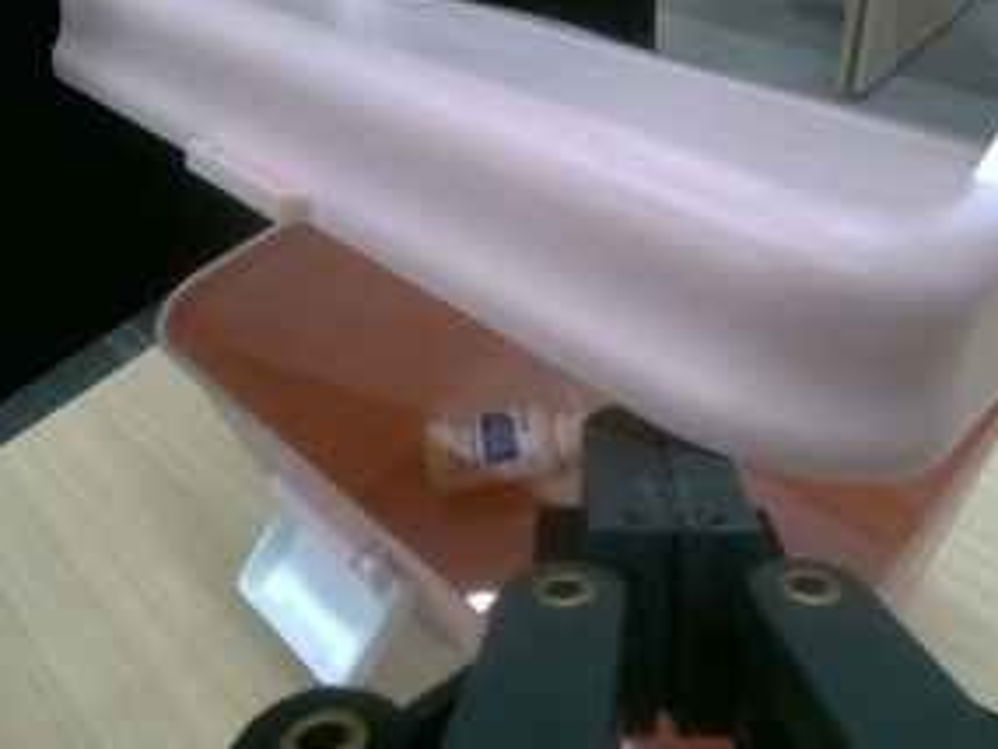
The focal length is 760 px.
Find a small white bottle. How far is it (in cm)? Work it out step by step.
Position in the image: (499, 446)
Edges: (498, 412), (508, 481)
Size in pixels = √((508 − 498)² + (481 − 412)²) = 70 px
Real size ≈ 2.9 cm
Distance = focal length × real size ÷ size in pixels = 760 × 2.9 ÷ 70 = 31.5 cm
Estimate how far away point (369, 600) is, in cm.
17.6
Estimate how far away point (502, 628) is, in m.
0.06
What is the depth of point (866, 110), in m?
1.60
